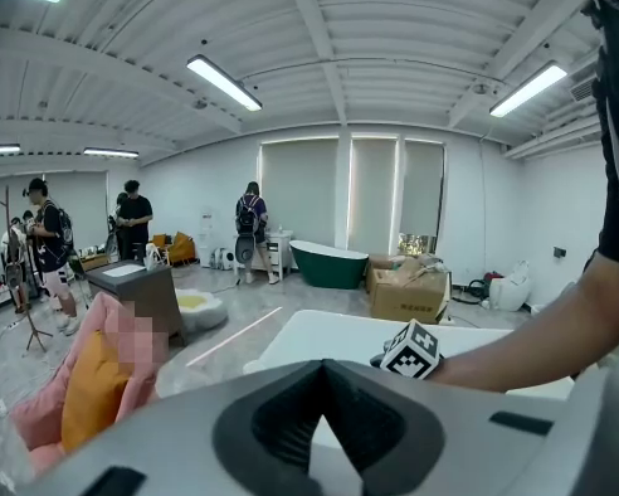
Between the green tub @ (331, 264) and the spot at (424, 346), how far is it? ~7.8 ft
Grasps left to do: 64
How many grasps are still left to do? 64 grasps
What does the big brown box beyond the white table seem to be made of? It seems to be made of cardboard.
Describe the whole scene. This is a bright room with white walls, a white ceiling with strip lights, and covered windows at the back. Several people are standing on the left and near the back wall, and there is a green tub by the windows. In front are a white table, a person's arm reaching in from the right, and a pink chair with an orange cushion on the left.
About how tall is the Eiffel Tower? About 330 metres
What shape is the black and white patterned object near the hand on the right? Roughly a cube
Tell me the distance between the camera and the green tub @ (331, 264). ~8.6 ft
